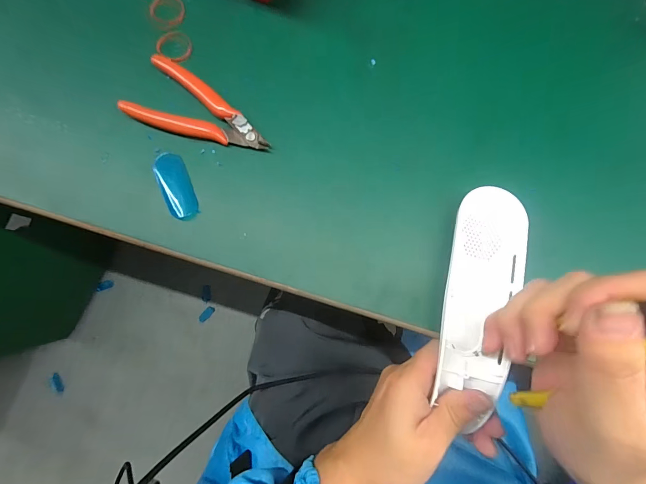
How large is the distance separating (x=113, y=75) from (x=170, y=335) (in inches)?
32.93

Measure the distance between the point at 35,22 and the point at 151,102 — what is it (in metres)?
0.139

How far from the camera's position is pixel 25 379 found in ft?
3.113

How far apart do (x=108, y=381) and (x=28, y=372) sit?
20.9 cm

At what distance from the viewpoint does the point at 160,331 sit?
41.22 inches

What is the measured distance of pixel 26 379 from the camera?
37.36 inches

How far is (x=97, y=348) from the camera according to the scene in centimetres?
101.1

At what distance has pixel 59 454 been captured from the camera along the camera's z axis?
0.946 metres

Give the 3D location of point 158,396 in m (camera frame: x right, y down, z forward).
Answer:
(-0.528, 0.496, 1.029)

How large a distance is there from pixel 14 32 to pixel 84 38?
7.0cm

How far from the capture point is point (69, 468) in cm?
95.0

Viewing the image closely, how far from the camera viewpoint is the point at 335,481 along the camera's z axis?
0.765 feet

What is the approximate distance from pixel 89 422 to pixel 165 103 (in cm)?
103.5

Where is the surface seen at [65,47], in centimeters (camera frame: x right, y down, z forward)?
(-32.2, -24.4, 40.2)

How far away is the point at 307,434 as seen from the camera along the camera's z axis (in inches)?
15.06

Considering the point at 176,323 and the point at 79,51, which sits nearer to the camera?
the point at 79,51

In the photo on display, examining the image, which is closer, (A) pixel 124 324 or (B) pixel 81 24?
(B) pixel 81 24

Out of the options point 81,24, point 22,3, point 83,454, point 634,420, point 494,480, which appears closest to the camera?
point 634,420

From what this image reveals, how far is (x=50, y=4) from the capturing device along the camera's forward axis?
0.384 meters

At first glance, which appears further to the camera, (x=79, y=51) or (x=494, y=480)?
(x=79, y=51)

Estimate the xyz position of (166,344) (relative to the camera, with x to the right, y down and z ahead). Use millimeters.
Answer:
(-507, 333, 1045)

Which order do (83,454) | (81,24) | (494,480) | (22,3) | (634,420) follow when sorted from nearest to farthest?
(634,420)
(494,480)
(22,3)
(81,24)
(83,454)

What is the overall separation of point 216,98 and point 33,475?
124.6 cm
